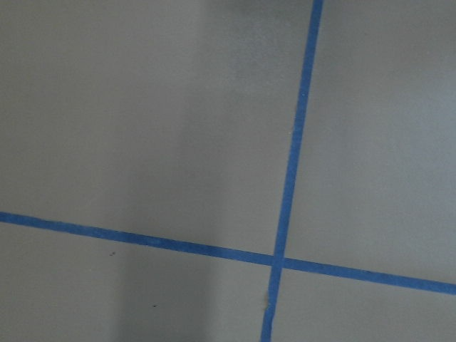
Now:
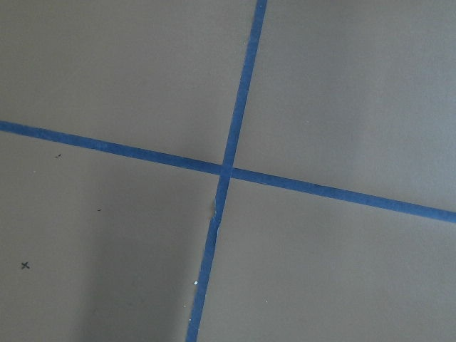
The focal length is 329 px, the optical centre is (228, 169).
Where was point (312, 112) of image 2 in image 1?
[360, 198]
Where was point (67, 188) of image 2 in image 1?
[123, 285]
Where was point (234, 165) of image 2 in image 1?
[285, 255]
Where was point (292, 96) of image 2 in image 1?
[339, 183]
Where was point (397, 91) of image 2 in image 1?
[444, 173]
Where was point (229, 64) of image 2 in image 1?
[275, 154]
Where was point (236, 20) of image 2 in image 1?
[279, 109]
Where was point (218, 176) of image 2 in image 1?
[269, 267]
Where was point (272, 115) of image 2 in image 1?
[320, 203]
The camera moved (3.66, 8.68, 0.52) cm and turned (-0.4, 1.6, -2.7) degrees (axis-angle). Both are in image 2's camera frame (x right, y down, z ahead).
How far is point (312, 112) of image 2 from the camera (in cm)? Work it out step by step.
Match in image 1: (360, 198)
Lens distortion: small
Corrected for the turn = (360, 198) rotated by (0.4, -1.6, 2.7) degrees = (348, 201)
Disparity in y = 201 − 112 = 89 px
Pixels from centre = 201 − 169 = 32 px
Depth = (focal length × move down − pixels from centre × move ahead) / disparity = (329 × 8.68 − 32 × 0.52) / 89 = (2855.72 − 16.64) / 89 = 2839.08 / 89 = 31.9 cm
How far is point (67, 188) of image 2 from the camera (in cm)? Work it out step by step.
Match in image 1: (123, 285)
Lens distortion: small
Corrected for the turn = (123, 285) rotated by (0.4, -1.6, 2.7) degrees = (108, 278)
Disparity in y = 278 − 188 = 90 px
Pixels from centre = 278 − 169 = 109 px
Depth = (focal length × move down − pixels from centre × move ahead) / disparity = (329 × 8.68 − 109 × 0.52) / 90 = (2855.72 − 56.68) / 90 = 2799.04 / 90 = 31.1 cm
